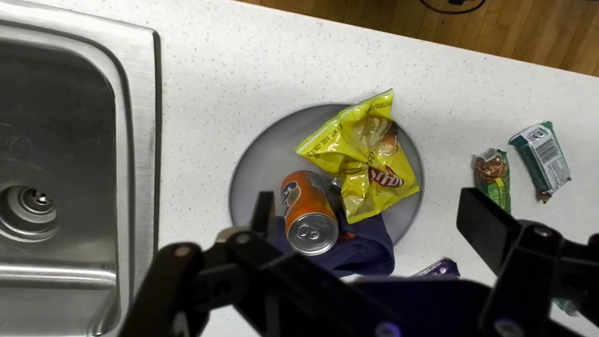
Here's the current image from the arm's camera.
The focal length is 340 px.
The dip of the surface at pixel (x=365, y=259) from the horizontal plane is 18 degrees.
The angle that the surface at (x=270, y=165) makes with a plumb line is 87 degrees.
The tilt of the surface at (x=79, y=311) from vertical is 8 degrees.
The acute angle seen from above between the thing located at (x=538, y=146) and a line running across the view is 53 degrees.
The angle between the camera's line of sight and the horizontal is 64 degrees.
